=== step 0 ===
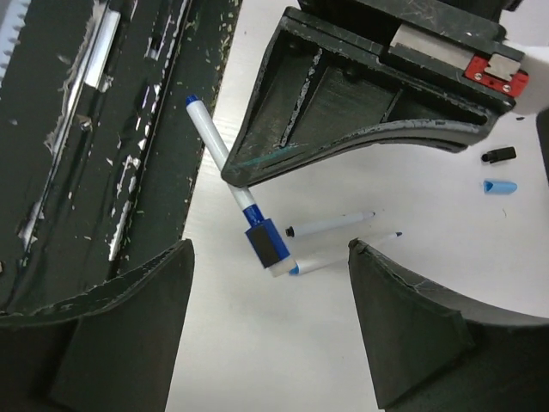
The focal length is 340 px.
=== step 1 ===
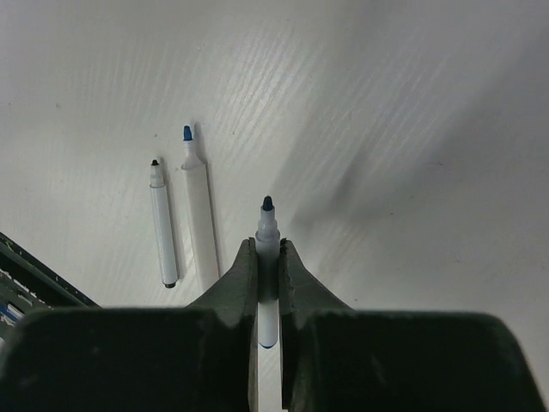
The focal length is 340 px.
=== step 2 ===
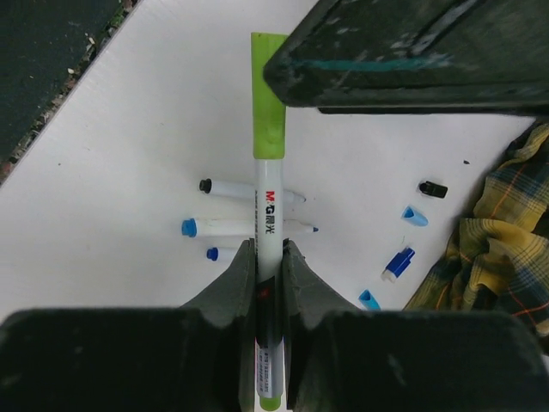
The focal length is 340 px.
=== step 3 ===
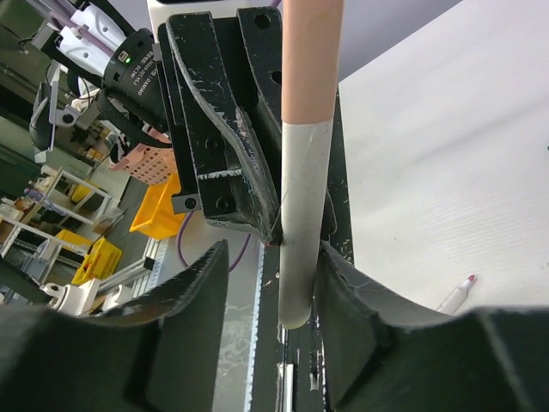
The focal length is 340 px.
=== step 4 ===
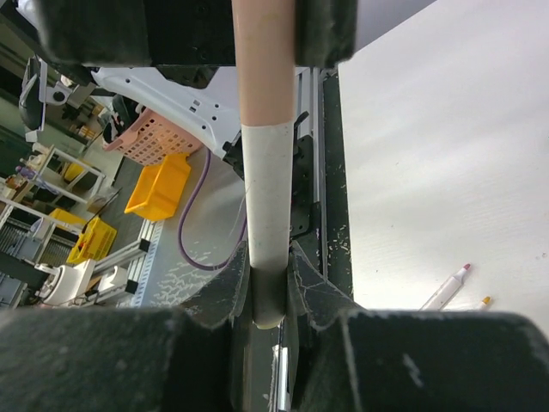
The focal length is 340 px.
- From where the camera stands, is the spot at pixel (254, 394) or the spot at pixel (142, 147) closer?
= spot at pixel (254, 394)
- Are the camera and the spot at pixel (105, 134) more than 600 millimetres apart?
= Yep
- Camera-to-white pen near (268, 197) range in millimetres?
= 93
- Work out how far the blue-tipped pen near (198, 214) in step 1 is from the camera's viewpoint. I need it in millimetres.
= 180
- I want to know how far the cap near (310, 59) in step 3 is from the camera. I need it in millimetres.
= 70
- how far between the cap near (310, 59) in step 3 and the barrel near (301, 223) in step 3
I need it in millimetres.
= 45
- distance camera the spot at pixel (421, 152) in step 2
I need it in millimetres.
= 312
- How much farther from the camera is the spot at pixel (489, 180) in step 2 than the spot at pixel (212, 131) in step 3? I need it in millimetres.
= 202
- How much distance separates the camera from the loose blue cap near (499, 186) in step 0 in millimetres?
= 331
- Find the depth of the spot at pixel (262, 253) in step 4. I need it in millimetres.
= 107
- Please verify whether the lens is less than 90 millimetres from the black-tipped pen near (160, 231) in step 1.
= Nope
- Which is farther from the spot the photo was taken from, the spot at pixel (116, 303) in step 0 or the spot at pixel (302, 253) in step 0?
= spot at pixel (302, 253) in step 0
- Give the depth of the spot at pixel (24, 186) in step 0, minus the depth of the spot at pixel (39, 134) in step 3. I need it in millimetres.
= -388
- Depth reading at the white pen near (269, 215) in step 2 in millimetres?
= 116
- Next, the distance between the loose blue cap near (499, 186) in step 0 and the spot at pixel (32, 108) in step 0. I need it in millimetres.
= 421
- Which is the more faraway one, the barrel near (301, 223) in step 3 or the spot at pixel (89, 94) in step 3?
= spot at pixel (89, 94) in step 3
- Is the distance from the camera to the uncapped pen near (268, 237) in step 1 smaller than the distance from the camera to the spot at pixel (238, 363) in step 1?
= Nope
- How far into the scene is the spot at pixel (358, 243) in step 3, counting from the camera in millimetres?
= 444
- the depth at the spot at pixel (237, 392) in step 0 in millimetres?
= 265
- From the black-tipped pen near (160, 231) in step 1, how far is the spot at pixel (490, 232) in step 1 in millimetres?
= 166
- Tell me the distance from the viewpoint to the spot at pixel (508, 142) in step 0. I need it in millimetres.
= 352
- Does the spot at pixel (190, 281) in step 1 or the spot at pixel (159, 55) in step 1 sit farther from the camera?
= spot at pixel (190, 281) in step 1
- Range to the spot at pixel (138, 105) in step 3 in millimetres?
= 234
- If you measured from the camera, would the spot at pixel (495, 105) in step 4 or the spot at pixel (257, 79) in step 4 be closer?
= spot at pixel (257, 79) in step 4
